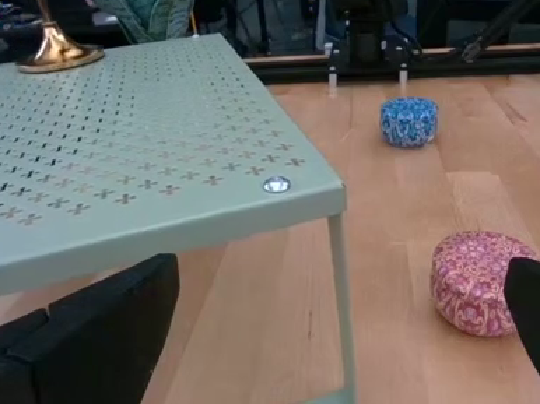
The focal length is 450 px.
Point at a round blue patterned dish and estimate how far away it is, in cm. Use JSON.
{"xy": [407, 112], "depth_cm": 48.7}
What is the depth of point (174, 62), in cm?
34.5
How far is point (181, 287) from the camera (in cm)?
33.3
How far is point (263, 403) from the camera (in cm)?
24.6
